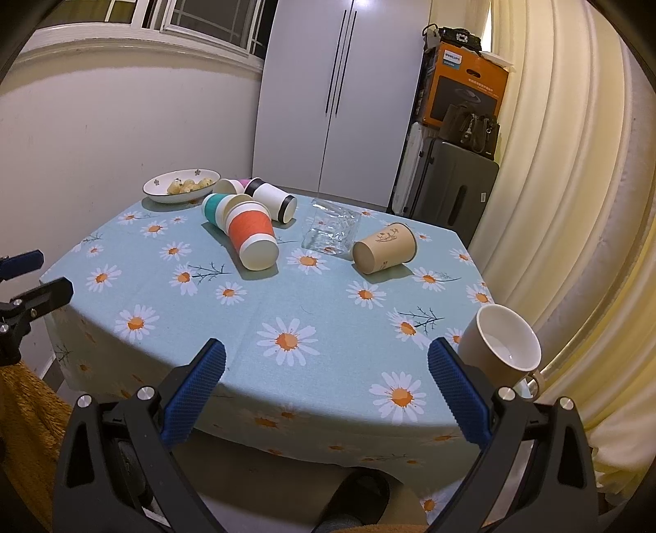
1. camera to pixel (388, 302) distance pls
About 33.7 centimeters.
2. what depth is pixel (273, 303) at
I'd say 30.3 centimeters.
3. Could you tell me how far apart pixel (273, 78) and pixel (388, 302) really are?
Estimated: 165.4 centimeters.
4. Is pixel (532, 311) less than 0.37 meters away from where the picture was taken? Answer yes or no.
no
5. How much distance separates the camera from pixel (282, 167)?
It's about 162.6 centimeters away.
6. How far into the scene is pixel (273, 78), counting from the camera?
125.6 centimeters, roughly.
